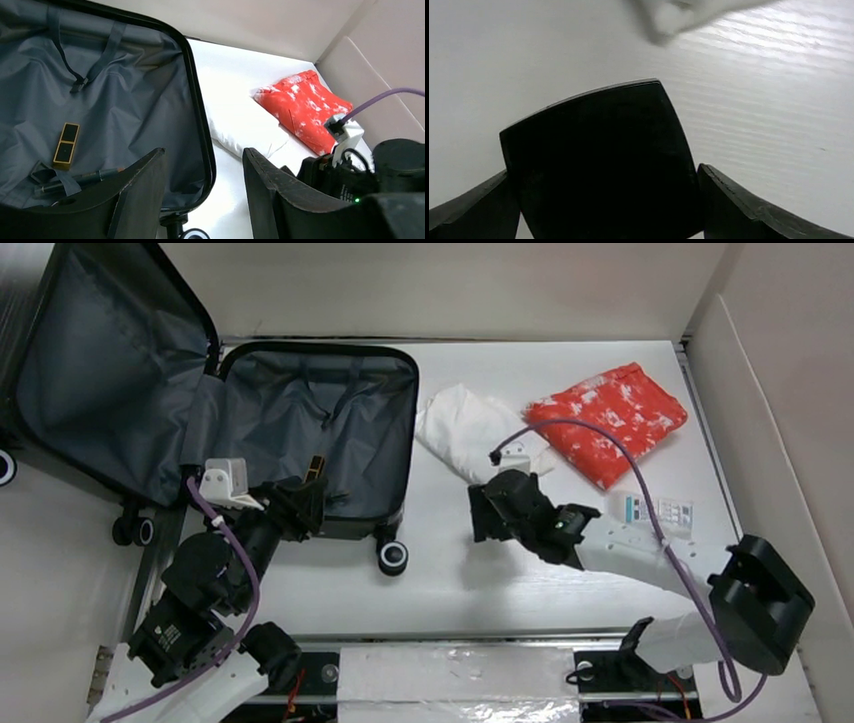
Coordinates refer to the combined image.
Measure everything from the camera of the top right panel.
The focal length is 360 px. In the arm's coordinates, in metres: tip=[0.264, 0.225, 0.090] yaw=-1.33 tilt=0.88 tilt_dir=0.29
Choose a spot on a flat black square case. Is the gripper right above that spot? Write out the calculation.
Flat black square case: at (603, 170)
Going straight down, the gripper lands at: (611, 174)
Error right in the image ≈ -0.001 m
Error up in the image ≈ 0.004 m
Image right, in the arm's axes = (cos(yaw), sin(yaw)) = (cos(-1.33), sin(-1.33)) = (0.238, -0.971)
Image up, in the arm's axes = (-sin(yaw), cos(yaw)) = (0.971, 0.238)
Move = error right · image right + error up · image up = -0.001 · (0.238, -0.971) + 0.004 · (0.971, 0.238) = (0.004, 0.002) m
Target = tip + move = (0.264, 0.225) + (0.004, 0.002) = (0.268, 0.227) m
Length of the move = √(0.004² + 0.002²) = 0.004 m
Lined up (within 0.02 m)? 0.004 < 0.02, so yes
